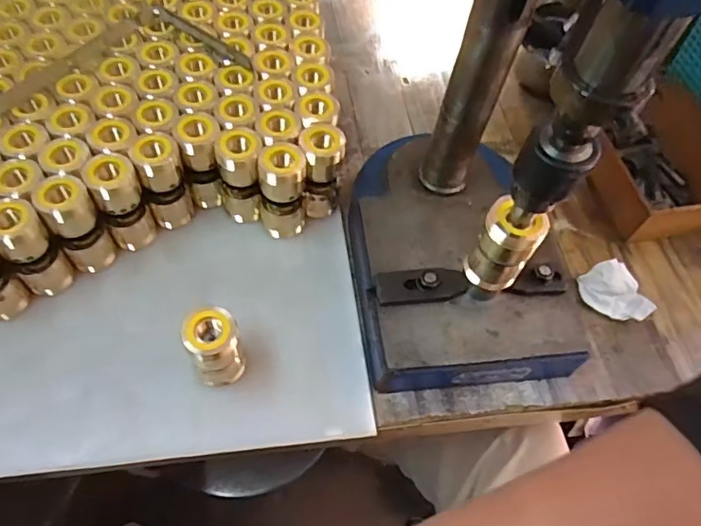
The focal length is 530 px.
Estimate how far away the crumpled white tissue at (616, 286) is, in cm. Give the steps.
Edge pixels: (597, 263), (640, 321)
True size ≈ 6.7 cm
Size in pixels = √((640 − 597)² + (321 − 263)²) = 72 px
Distance from the camera = focal length × true size / size in pixels = 530 × 6.7 / 72 = 49.3 cm
